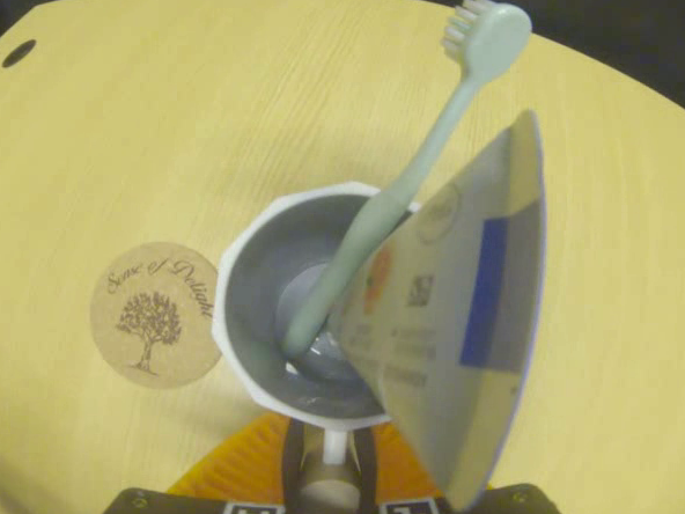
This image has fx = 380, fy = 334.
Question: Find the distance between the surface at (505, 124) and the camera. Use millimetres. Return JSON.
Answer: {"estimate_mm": 232}

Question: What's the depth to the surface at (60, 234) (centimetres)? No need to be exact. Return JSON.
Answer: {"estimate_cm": 21}

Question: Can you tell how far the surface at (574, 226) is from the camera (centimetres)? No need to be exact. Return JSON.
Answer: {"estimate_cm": 21}

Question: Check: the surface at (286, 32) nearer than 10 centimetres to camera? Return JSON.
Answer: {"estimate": false}

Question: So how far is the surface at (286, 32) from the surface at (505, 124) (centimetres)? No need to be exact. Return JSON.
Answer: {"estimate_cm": 19}

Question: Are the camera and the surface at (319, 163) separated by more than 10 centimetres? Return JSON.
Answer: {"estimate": true}

